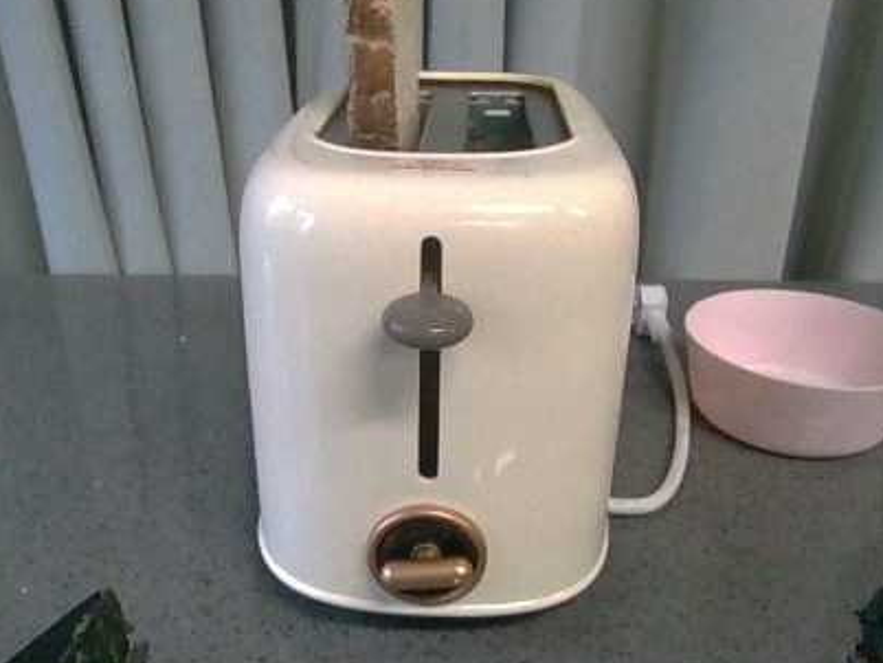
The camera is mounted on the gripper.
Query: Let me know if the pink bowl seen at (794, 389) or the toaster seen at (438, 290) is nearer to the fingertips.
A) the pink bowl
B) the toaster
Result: B
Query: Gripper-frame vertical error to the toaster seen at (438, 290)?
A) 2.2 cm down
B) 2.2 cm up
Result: A
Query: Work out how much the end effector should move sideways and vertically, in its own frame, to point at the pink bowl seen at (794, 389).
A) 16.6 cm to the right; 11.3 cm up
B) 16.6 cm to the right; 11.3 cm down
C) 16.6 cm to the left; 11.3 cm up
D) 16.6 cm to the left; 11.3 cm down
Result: B
